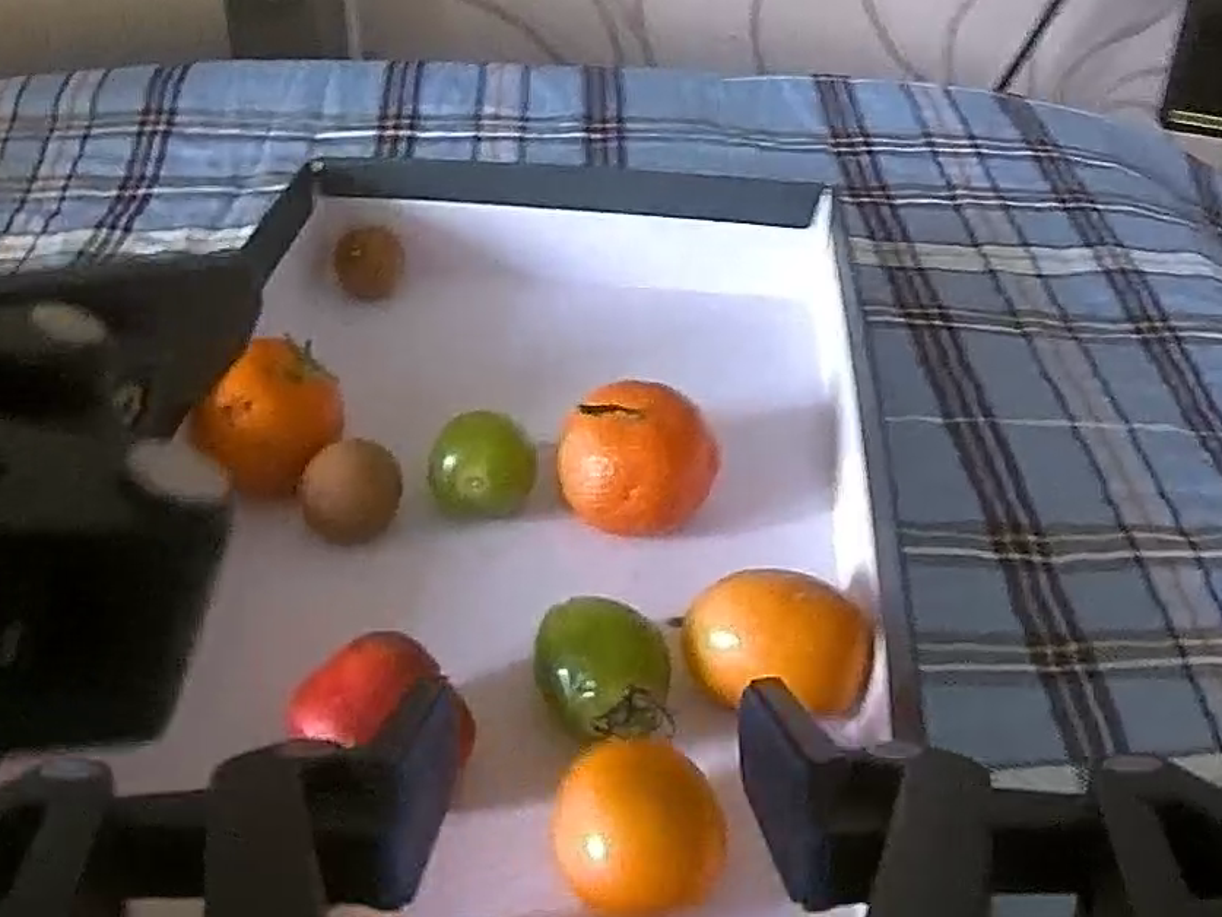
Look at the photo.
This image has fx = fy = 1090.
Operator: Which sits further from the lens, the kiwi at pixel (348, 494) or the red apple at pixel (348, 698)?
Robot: the kiwi
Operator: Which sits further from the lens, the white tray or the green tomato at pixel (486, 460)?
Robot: the white tray
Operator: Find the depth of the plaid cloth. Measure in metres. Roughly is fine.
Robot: 0.27 metres
